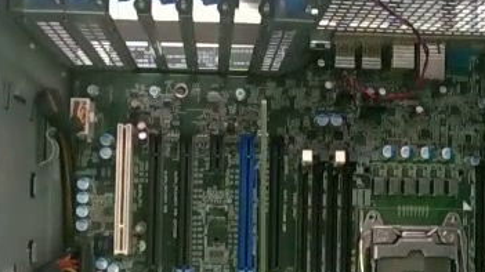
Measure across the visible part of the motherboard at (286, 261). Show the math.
Actual size ≈ 26.4 cm
Opposite edges: (91, 260), (476, 262)
Size in pixels = sqrt((476 - 91)^2 + (262 - 260)^2) = 385 px
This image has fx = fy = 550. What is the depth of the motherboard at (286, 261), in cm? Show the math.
Depth = focal length * actual size / size in pixels = 550 * 26.4 / 385 = 37.7 cm
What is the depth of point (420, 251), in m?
0.371
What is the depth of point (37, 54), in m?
0.308
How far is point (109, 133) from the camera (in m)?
0.370
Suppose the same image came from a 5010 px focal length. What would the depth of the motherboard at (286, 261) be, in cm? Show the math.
Depth = focal length * actual size / size in pixels = 5010 * 26.4 / 385 = 343.5 cm
